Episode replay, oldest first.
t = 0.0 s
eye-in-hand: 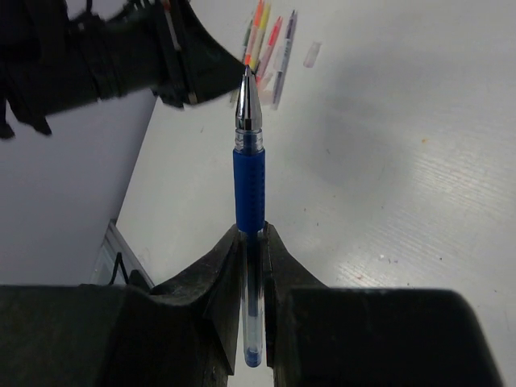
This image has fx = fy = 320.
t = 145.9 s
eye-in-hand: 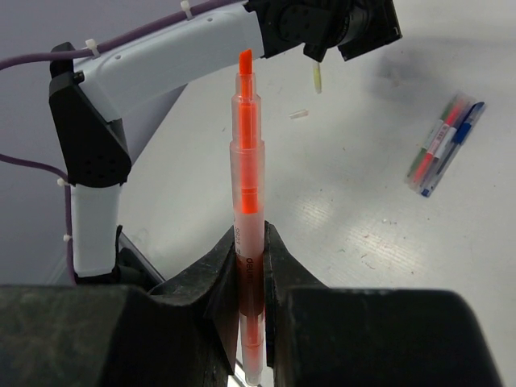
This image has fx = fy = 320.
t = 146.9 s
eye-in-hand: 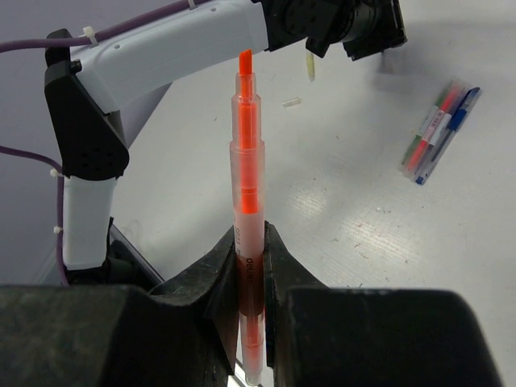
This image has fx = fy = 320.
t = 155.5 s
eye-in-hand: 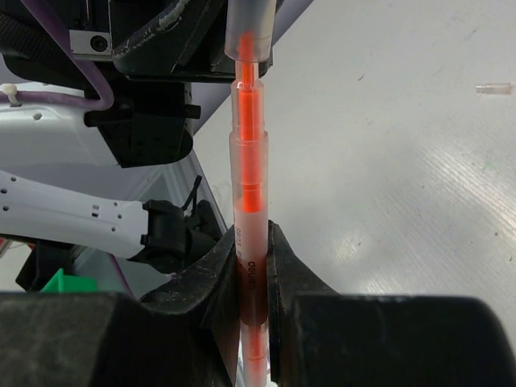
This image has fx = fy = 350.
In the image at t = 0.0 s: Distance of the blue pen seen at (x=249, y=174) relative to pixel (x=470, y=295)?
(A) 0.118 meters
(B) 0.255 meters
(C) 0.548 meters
(B) 0.255 meters
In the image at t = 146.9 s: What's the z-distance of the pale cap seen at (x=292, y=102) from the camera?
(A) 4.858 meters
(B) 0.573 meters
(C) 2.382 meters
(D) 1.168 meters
(B) 0.573 meters
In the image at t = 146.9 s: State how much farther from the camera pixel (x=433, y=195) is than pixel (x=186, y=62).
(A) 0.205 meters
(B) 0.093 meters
(B) 0.093 meters
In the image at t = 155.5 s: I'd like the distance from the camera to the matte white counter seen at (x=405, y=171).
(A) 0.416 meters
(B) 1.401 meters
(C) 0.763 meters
(A) 0.416 meters
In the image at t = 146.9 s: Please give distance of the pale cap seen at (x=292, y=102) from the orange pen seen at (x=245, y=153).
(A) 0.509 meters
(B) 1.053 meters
(A) 0.509 meters
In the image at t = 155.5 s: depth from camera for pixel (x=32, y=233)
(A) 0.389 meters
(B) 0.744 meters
(A) 0.389 meters
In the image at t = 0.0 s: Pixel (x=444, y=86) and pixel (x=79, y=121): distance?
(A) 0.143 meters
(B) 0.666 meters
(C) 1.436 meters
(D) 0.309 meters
(B) 0.666 meters
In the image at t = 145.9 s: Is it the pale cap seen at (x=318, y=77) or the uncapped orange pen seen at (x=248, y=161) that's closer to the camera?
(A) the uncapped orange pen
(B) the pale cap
(A) the uncapped orange pen
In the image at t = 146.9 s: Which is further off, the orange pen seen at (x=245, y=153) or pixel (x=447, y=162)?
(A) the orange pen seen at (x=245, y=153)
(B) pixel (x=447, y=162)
(B) pixel (x=447, y=162)
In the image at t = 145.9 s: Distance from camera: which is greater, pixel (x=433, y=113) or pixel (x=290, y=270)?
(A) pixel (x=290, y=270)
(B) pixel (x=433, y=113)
(B) pixel (x=433, y=113)
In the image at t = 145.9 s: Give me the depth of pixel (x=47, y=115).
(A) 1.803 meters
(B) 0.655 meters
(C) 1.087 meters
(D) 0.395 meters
(B) 0.655 meters
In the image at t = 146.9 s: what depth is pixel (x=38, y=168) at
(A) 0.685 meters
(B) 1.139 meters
(A) 0.685 meters
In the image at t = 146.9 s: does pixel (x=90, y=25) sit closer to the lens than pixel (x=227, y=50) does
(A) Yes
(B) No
(B) No
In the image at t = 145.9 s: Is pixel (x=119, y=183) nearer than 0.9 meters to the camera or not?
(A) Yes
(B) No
(A) Yes
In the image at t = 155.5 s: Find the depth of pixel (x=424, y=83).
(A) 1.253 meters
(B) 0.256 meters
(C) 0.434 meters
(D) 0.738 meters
(C) 0.434 meters
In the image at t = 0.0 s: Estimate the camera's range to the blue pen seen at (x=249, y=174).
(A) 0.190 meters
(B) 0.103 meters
(B) 0.103 meters
